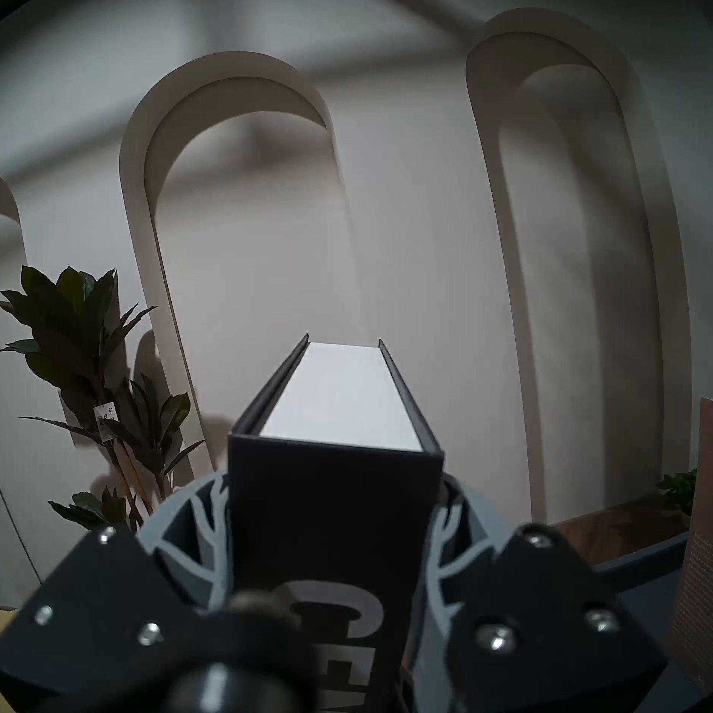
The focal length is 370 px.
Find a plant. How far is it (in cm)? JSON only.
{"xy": [149, 427], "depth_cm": 132.0}
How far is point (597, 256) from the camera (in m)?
1.41
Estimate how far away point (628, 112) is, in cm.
124.6
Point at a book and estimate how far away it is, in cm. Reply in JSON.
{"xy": [334, 450], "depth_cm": 8.6}
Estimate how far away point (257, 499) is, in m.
0.09
